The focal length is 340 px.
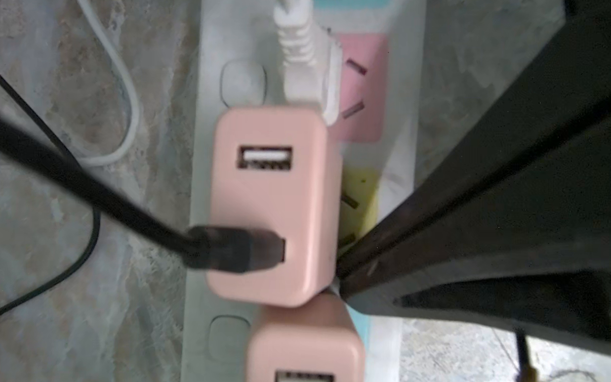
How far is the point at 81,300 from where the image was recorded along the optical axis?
15.1cm

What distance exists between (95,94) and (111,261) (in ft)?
0.23

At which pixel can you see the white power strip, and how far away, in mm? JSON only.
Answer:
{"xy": [199, 367], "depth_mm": 141}

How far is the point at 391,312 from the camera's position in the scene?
10.3 cm

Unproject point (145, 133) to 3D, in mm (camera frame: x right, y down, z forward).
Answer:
(-72, -23, 153)

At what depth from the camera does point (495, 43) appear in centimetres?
14.0

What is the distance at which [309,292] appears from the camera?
0.07 meters

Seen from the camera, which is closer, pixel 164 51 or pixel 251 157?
pixel 251 157

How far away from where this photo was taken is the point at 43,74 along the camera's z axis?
0.520 feet

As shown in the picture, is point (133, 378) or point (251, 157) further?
point (133, 378)

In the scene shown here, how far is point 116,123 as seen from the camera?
0.15 metres

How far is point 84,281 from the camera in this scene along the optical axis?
0.497 ft

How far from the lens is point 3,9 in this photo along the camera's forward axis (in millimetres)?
161

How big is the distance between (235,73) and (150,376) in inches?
5.08

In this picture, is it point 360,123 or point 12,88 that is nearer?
point 360,123

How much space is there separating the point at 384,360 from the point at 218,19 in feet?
0.45

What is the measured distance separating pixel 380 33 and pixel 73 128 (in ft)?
0.45

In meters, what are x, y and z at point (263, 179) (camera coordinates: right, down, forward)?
(-0.009, -0.002, 0.075)
